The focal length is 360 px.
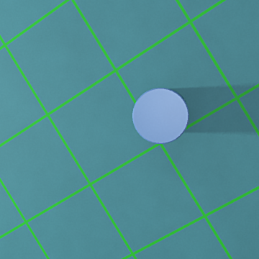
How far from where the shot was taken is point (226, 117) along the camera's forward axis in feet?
0.651

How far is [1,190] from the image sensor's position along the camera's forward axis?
222 millimetres

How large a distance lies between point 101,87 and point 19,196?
8.4 centimetres

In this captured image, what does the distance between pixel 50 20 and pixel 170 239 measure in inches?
5.64

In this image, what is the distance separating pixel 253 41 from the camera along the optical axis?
0.632ft

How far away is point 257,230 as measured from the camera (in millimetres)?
202

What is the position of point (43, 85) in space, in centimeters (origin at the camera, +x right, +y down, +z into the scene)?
(-5.0, -2.6, 21.1)

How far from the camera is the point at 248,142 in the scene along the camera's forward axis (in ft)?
0.650

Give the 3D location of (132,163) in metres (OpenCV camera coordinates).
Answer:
(0.001, 0.020, 0.209)

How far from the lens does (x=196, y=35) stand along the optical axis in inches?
7.73

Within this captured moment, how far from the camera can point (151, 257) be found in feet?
0.697

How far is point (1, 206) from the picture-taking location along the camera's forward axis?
0.223 metres

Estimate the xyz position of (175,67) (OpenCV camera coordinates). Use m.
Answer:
(0.025, -0.034, 0.200)

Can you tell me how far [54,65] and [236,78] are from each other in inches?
4.03

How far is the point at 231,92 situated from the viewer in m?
0.197
